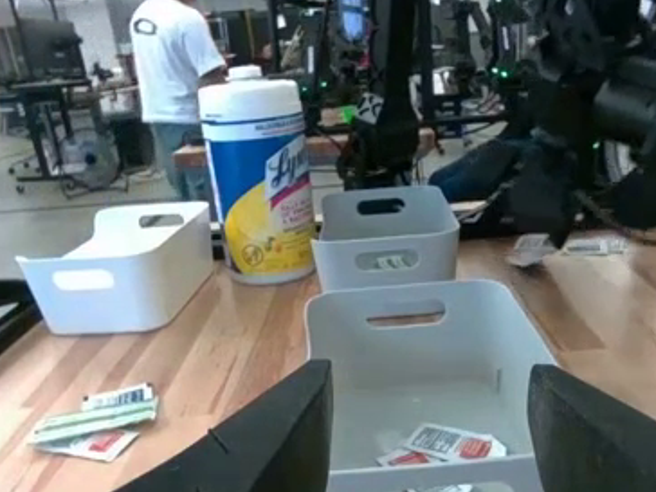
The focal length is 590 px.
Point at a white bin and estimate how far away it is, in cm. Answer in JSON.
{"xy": [118, 287], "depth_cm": 58.0}
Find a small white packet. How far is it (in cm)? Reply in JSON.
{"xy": [101, 446], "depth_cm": 42.0}
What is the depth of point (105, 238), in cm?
77.6
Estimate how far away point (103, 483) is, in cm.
38.1
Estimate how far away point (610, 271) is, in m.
0.65
